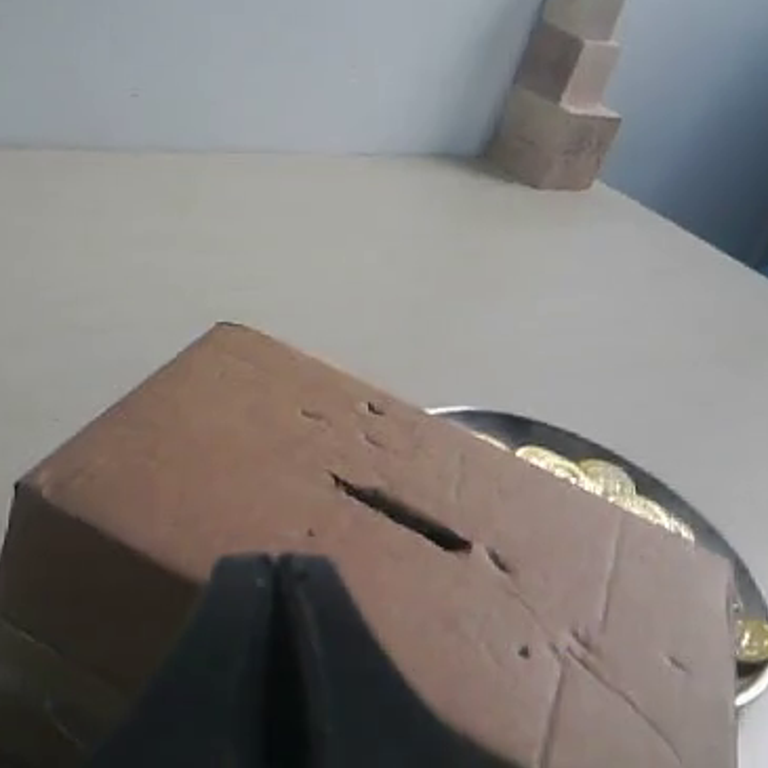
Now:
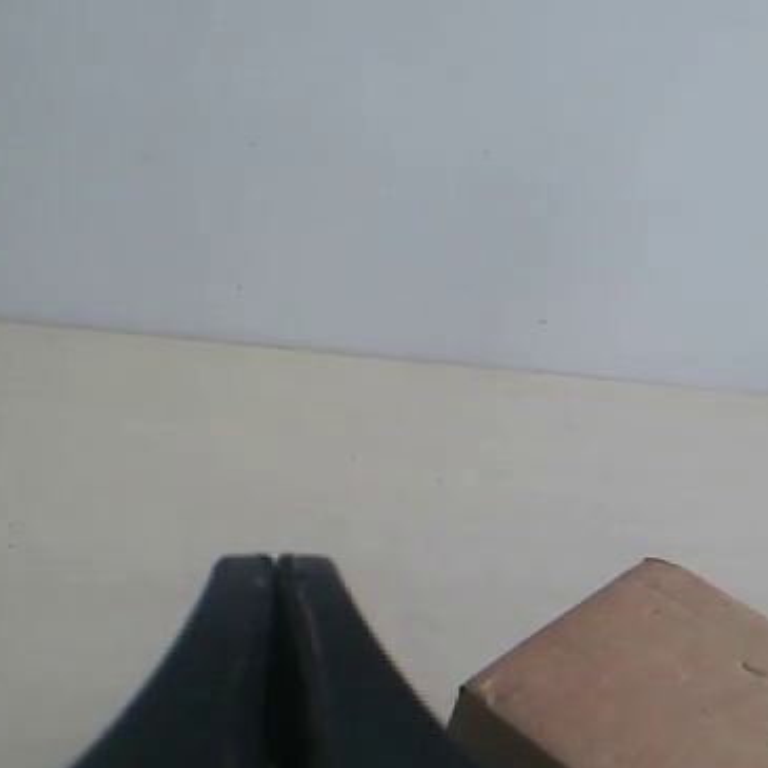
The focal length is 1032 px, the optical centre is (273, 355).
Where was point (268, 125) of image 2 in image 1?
out of view
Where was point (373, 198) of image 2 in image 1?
out of view
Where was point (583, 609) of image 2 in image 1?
[151, 383]
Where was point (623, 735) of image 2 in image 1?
[184, 500]
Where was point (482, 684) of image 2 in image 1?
[39, 477]
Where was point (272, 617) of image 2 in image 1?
on the gripper
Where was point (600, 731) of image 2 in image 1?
[161, 501]
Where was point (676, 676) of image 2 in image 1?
[239, 433]
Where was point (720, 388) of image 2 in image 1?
[314, 152]
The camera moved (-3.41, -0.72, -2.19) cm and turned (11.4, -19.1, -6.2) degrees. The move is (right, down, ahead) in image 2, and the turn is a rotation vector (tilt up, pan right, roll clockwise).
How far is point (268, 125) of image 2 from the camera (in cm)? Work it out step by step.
Match in image 1: out of view, so can't triangulate
Depth by eye ~ 64.6 cm
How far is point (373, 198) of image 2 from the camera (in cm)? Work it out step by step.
Match in image 1: out of view, so can't triangulate
Depth by eye ~ 69.1 cm
